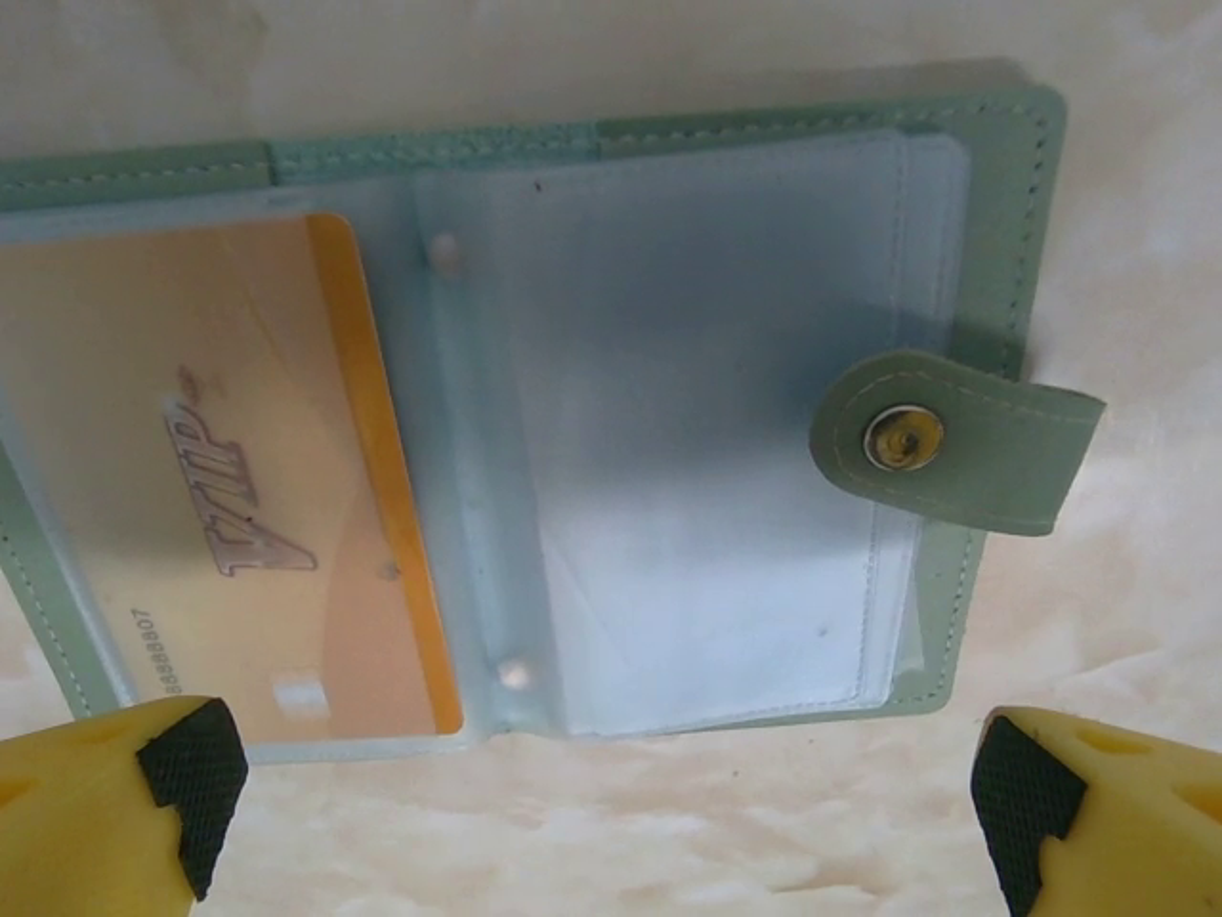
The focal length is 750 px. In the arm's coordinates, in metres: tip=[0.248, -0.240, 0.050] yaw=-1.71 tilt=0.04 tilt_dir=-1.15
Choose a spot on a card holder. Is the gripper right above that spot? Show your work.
Card holder: at (726, 442)
Spot straight below the gripper: (596, 572)
Error right in the image ~ 0.020 m
Error up in the image ~ 0.025 m
Image right, in the arm's axes = (cos(yaw), sin(yaw)) = (cos(-1.71), sin(-1.71)) = (-0.139, -0.990)
Image up, in the arm's axes = (-sin(yaw), cos(yaw)) = (0.990, -0.139)
Move = error right * image right + error up * image up = 0.020 * (-0.139, -0.990) + 0.025 * (0.990, -0.139) = (0.022, -0.023) m
Goal = tip + move = (0.248, -0.240) + (0.022, -0.023) = (0.270, -0.263) m
Length of the move = sqrt(0.022**2 + (-0.023)**2) = 0.032 m
Lined up (within 0.02 m)? 0.032 >= 0.02, so no
